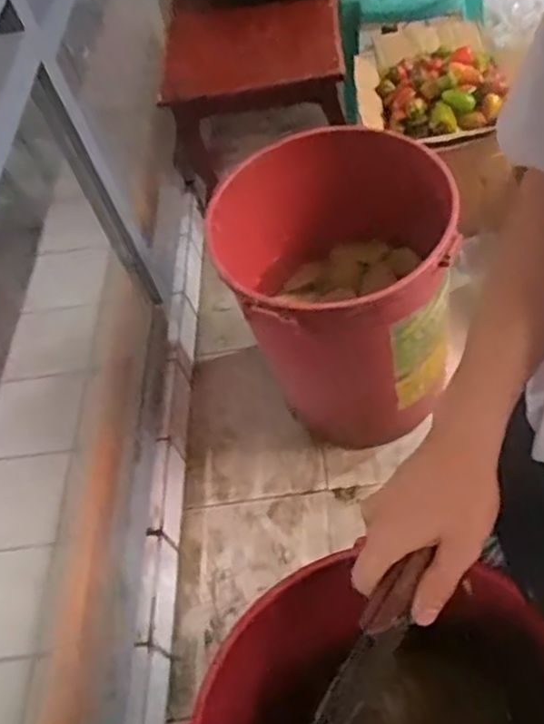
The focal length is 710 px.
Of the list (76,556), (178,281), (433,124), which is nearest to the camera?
(76,556)

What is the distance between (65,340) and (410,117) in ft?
3.12

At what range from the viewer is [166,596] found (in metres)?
1.39

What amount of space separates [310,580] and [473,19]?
1663mm

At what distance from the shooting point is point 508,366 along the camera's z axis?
0.44 metres

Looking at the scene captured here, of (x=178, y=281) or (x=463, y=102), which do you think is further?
(x=178, y=281)

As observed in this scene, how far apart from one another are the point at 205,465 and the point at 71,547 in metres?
0.32

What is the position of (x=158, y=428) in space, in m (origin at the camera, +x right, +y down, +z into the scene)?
(-0.246, 0.147, 1.649)

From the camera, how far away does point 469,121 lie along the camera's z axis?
1.58m

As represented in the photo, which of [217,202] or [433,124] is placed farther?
[433,124]

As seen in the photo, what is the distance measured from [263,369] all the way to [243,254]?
0.41 m

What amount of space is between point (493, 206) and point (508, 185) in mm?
59

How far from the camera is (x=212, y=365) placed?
1.75 m

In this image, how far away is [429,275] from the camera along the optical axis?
3.675ft

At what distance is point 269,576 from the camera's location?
4.710 feet

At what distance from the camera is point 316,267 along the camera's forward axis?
4.948ft

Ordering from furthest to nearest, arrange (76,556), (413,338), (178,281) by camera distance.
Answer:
(178,281)
(76,556)
(413,338)

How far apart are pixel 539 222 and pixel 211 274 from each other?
843 mm

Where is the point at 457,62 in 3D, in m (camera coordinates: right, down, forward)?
(0.447, -0.726, 1.633)

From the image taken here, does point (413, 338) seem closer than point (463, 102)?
Yes

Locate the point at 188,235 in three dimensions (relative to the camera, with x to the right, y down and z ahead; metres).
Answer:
(-0.207, -0.330, 1.860)

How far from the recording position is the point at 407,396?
4.528 ft

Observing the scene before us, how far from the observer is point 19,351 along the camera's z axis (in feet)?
5.56
